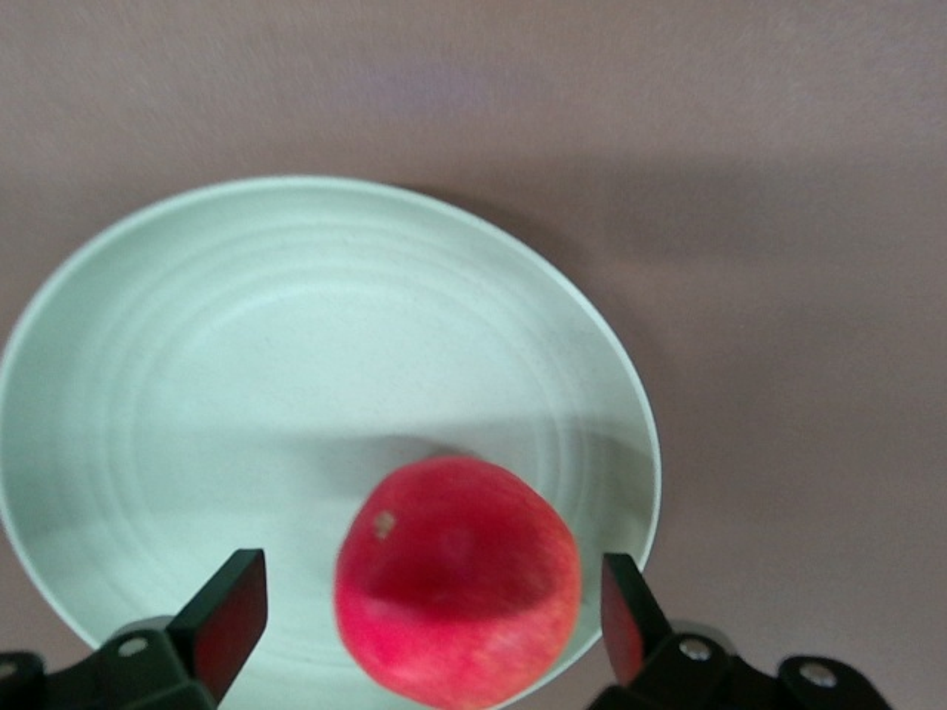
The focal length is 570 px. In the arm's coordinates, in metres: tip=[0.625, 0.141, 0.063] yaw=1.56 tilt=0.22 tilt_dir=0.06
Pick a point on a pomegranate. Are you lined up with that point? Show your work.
Pomegranate: at (457, 579)
Going straight down, the gripper lands at: (439, 565)
Offset right in the picture ≈ 0.006 m
Offset up in the picture ≈ 0.006 m (as if seen from straight overhead; perspective puts the point's pixel below the landing spot)
Picture right, in the arm's axes = (cos(yaw), sin(yaw)) = (cos(1.56), sin(1.56)) = (0.011, 1.000)
Picture up, in the arm's axes = (-sin(yaw), cos(yaw)) = (-1.000, 0.011)
Move = offset right × picture right + offset up × picture up = 0.006 × (0.011, 1.000) + 0.006 × (-1.000, 0.011) = (-0.006, 0.006) m
Goal = tip + move = (0.625, 0.141) + (-0.006, 0.006) = (0.619, 0.147) m
Length of the move = √((-0.006)² + 0.006²) = 0.008 m
Lined up (within 0.02 m)? 0.008 < 0.02, so yes
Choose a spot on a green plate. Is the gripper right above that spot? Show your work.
Green plate: at (221, 385)
Going straight down, the gripper lands at: (439, 565)
Offset right in the picture ≈ -0.079 m
Offset up in the picture ≈ 0.034 m
Picture right, in the arm's axes = (cos(yaw), sin(yaw)) = (cos(1.56), sin(1.56)) = (0.011, 1.000)
Picture up, in the arm's axes = (-sin(yaw), cos(yaw)) = (-1.000, 0.011)
Move = offset right × picture right + offset up × picture up = -0.079 × (0.011, 1.000) + 0.034 × (-1.000, 0.011) = (-0.035, -0.079) m
Goal = tip + move = (0.625, 0.141) + (-0.035, -0.079) = (0.590, 0.062) m
Length of the move = √((-0.035)² + (-0.079)²) = 0.086 m
Lined up (within 0.02 m)? 0.086 ≥ 0.02, so no
